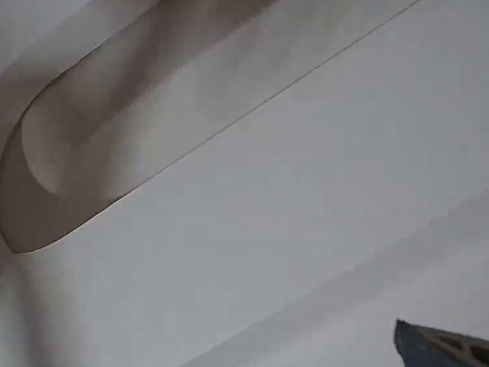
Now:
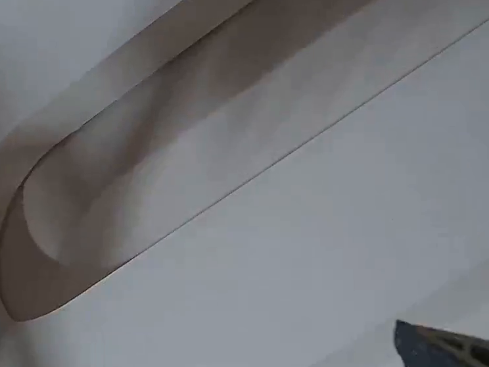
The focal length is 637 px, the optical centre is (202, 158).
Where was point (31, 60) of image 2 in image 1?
out of view
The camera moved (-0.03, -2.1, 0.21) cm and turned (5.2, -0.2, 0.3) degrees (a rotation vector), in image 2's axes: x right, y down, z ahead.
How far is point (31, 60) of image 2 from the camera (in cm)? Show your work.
Same point in image 1: out of view, so can't triangulate
Estimated depth: about 242.1 cm
